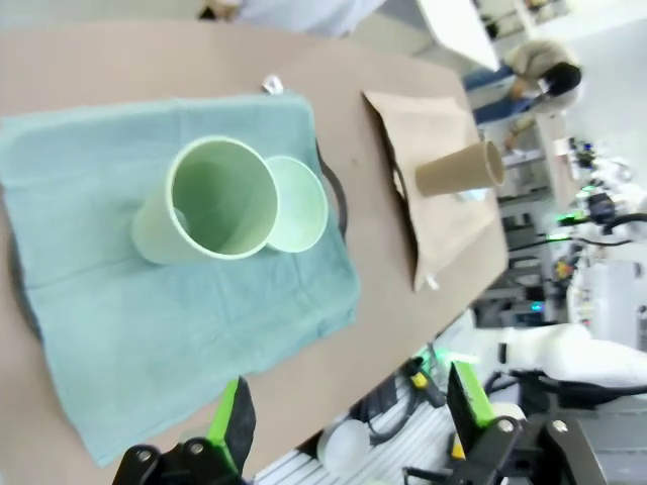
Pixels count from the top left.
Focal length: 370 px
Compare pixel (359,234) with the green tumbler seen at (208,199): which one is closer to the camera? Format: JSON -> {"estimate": "green tumbler seen at (208,199)"}
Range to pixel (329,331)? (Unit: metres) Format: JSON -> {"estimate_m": 0.501}
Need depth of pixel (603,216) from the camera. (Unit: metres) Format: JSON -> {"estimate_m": 0.785}
